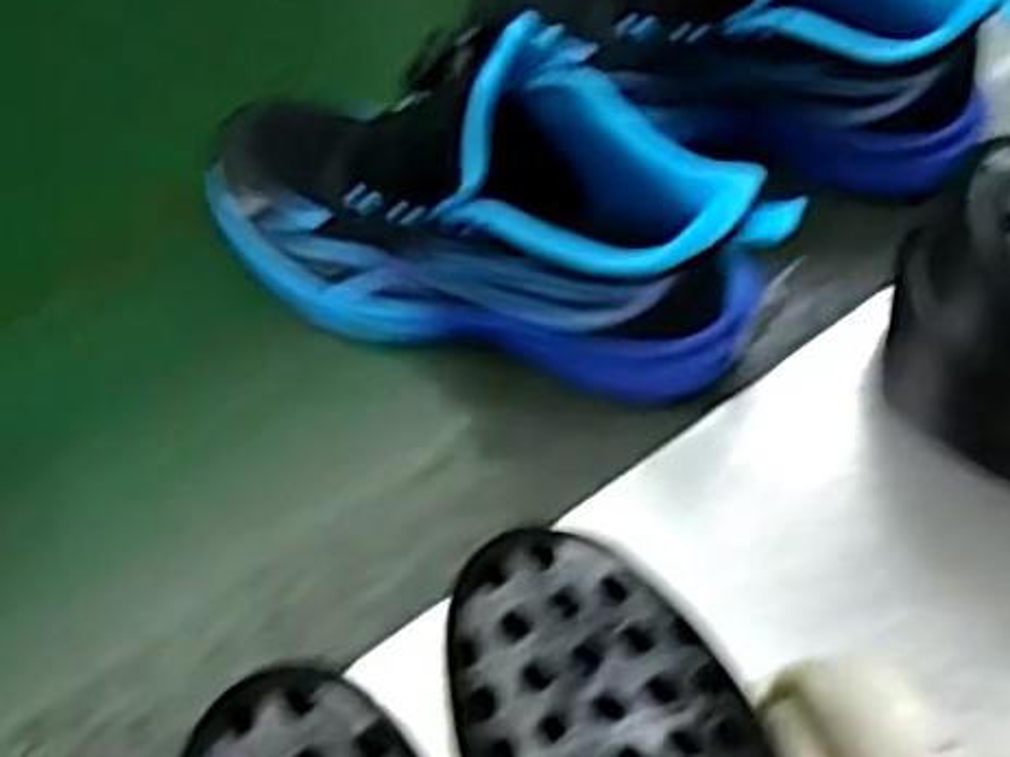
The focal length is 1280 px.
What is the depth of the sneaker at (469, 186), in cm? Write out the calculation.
Edges: (236, 112), (787, 235)
Physical size across the view ≈ 23.9 cm
Size in the image = sqrt((787 - 236)^2 + (235 - 112)^2) = 565 px
Depth = focal length * physical size / size in the image = 1280 * 23.9 / 565 = 54.1 cm
